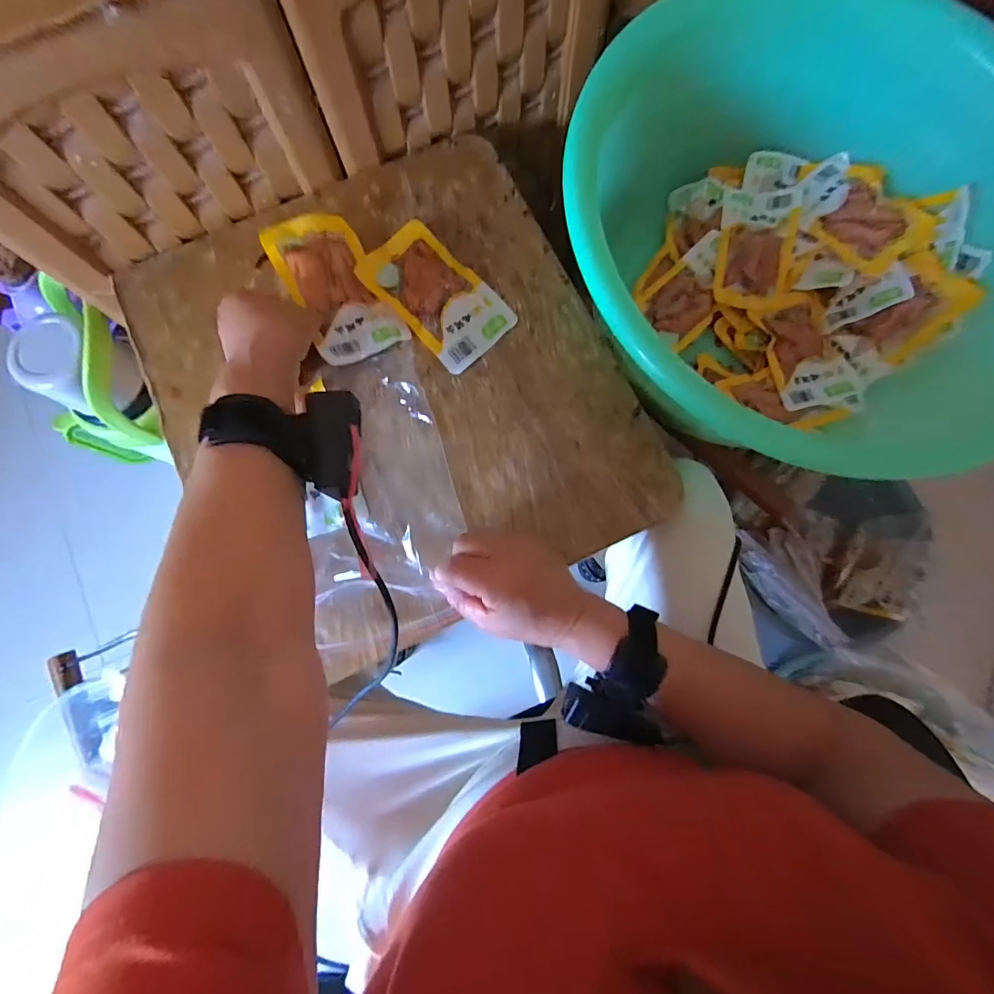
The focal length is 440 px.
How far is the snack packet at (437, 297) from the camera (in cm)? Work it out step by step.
Opposite edges: (385, 242), (490, 350)
Actual size ~ 13.9 cm
Apparent size = sqrt((490 - 385)**2 + (350 - 242)**2) = 151 px
Distance = focal length * actual size / apparent size = 440 * 13.9 / 151 = 40.5 cm
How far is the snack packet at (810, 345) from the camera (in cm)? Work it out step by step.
Opposite edges: (790, 305), (829, 408)
Actual size ~ 12.3 cm
Apparent size = sqrt((829 - 790)**2 + (408 - 305)**2) = 110 px
Distance = focal length * actual size / apparent size = 440 * 12.3 / 110 = 49.2 cm
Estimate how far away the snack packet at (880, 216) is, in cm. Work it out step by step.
Opposite edges: (846, 171), (928, 246)
Actual size ~ 12.4 cm
Apparent size = sqrt((928 - 846)**2 + (246 - 171)**2) = 111 px
Distance = focal length * actual size / apparent size = 440 * 12.4 / 111 = 49.2 cm
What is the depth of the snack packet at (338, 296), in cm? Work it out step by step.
Opposite edges: (296, 216), (372, 357)
Actual size ~ 14.5 cm
Apparent size = sqrt((372 - 296)**2 + (357 - 216)**2) = 160 px
Distance = focal length * actual size / apparent size = 440 * 14.5 / 160 = 39.9 cm
